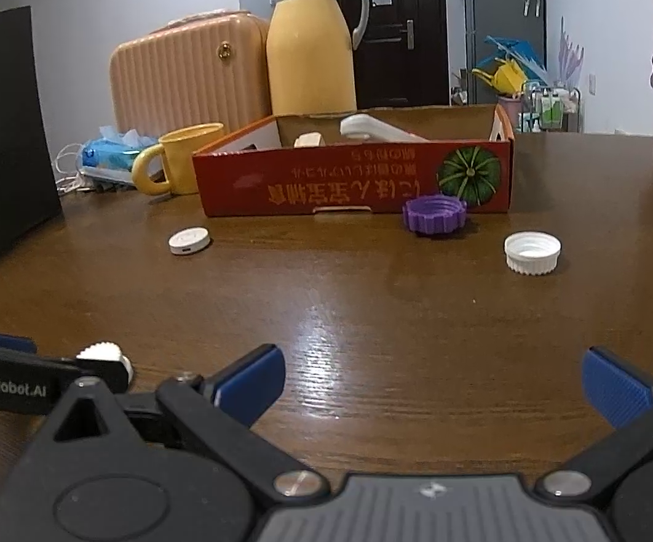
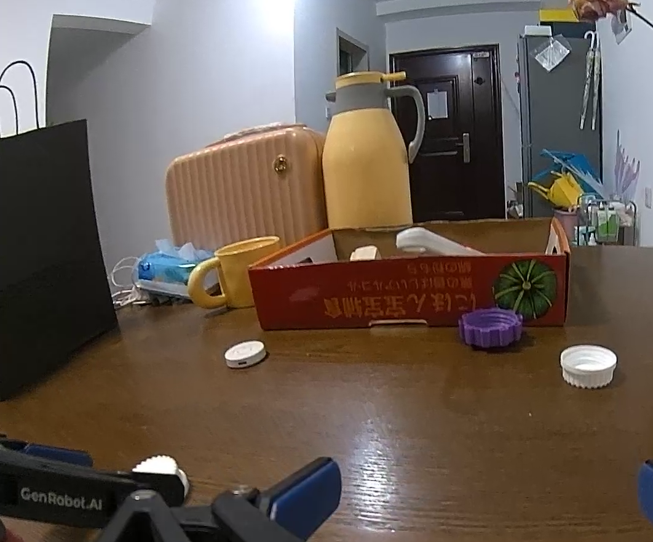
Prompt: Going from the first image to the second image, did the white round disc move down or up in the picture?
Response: down

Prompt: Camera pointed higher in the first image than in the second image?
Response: no

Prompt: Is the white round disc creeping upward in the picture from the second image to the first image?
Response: yes

